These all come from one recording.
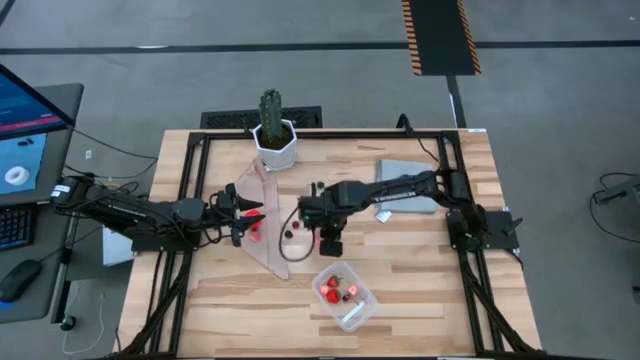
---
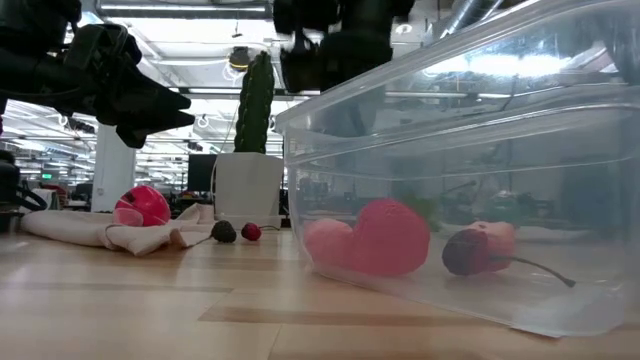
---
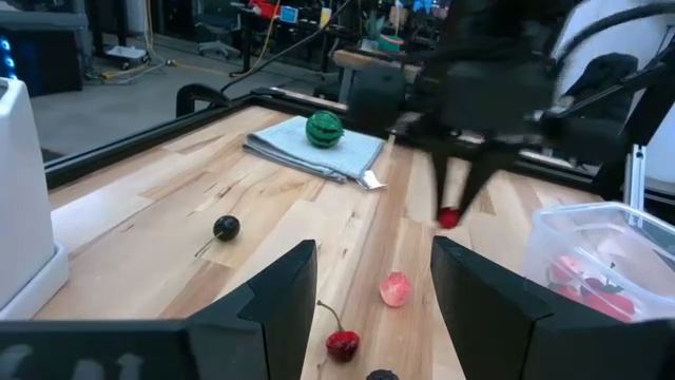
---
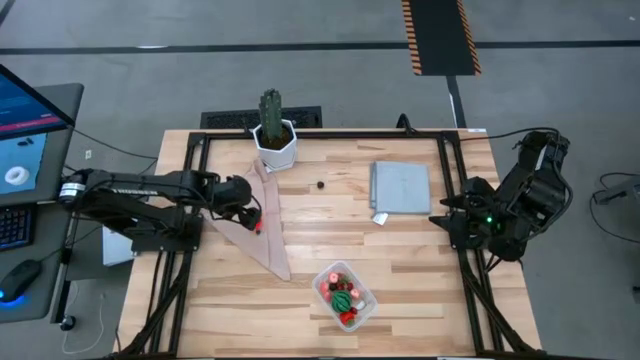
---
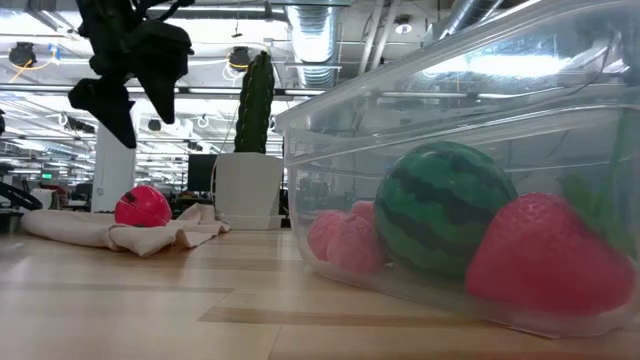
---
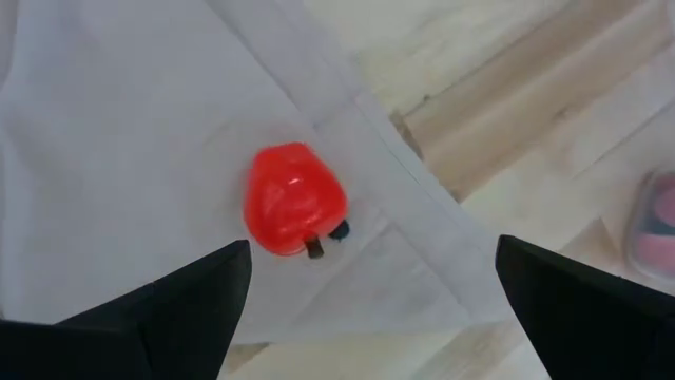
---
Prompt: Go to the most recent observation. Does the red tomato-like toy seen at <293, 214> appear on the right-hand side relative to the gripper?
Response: no

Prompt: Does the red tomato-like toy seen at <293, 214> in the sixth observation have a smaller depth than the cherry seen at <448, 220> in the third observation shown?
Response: yes

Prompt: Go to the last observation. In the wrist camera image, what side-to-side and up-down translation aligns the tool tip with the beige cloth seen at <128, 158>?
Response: left by 12.9 centimetres / up by 0.9 centimetres

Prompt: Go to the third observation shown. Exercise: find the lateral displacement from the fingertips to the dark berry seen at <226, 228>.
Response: left by 12.1 centimetres

